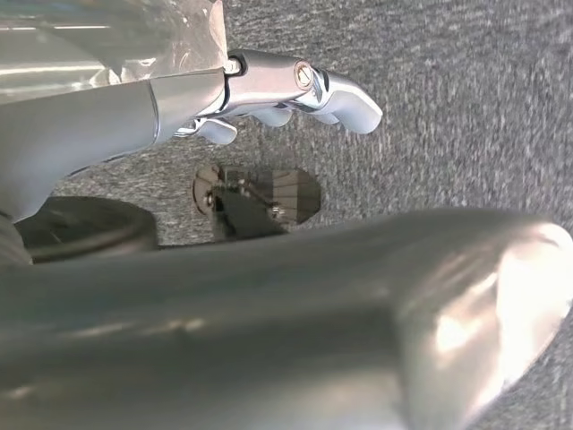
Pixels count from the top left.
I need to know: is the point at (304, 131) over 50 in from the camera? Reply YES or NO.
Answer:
NO.
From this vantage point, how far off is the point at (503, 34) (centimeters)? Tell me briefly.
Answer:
The point at (503, 34) lies at roughly 47.8 cm from the camera.
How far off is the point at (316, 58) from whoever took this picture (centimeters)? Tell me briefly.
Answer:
From the viewpoint of this photo, the point at (316, 58) is 52.4 cm away.
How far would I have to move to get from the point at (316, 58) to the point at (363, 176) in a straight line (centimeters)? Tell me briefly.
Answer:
The distance separating the point at (316, 58) and the point at (363, 176) is roughly 17.3 cm.
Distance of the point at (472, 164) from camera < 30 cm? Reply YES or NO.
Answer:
NO.
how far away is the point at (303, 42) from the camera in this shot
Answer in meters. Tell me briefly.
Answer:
Along the camera's viewing axis, the point at (303, 42) is 0.522 m out.
